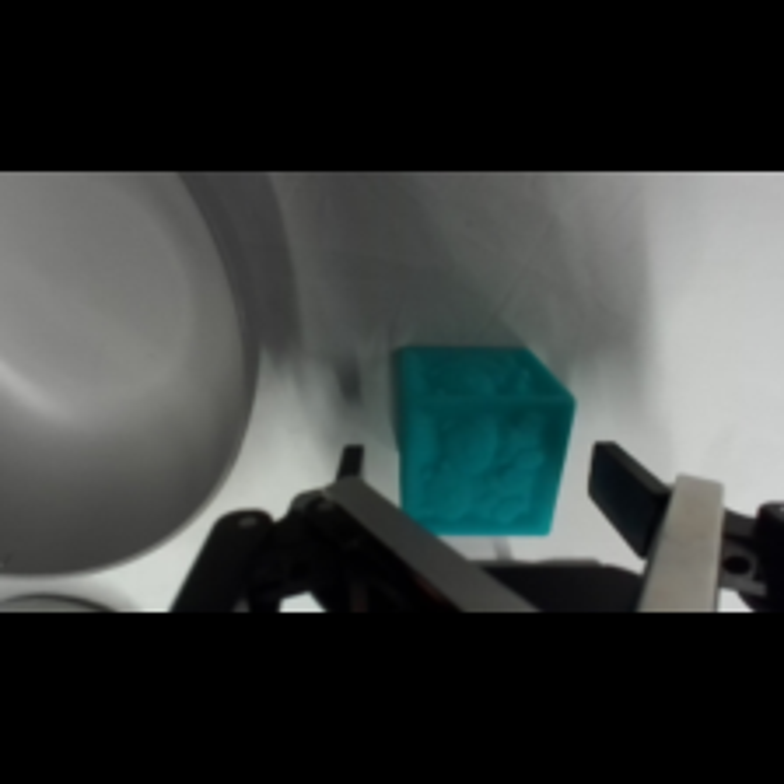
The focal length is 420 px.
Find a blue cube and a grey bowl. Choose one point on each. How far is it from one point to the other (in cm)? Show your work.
Blue cube: pixel (481, 439), depth ≈ 13.8 cm
Grey bowl: pixel (106, 376), depth ≈ 17.6 cm
Difference across the image ≈ 15.0 cm
Depth difference = 17.6 − 13.8 = 3.8 cm
Straight-line distance = √(difference across the image² + depth difference²) = √(15.0² + 3.8²) = 15.5 cm
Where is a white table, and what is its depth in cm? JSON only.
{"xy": [701, 299], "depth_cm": 16.6}
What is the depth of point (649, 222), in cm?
15.6
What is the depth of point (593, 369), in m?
0.177
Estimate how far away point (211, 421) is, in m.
0.166
